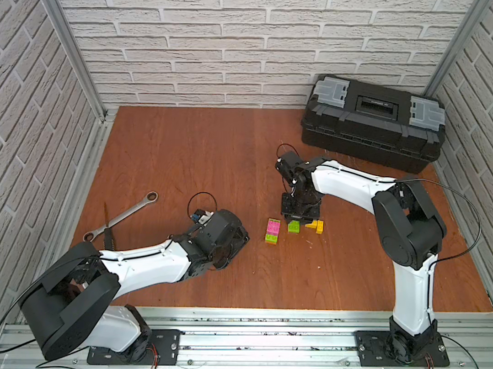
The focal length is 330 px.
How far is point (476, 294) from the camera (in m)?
0.84
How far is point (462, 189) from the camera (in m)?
1.02
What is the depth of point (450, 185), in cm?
107.8
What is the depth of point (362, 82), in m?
1.14
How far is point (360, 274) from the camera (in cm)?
86.8
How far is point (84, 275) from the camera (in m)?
0.49
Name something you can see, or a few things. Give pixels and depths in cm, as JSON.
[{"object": "silver ratchet wrench", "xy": [151, 198], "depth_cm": 99.2}, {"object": "black plastic toolbox", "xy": [389, 127], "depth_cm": 96.6}]
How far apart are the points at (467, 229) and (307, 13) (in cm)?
80.3
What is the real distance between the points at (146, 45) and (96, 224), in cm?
56.6
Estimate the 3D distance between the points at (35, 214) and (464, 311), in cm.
112.9
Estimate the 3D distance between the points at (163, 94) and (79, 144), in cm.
33.5
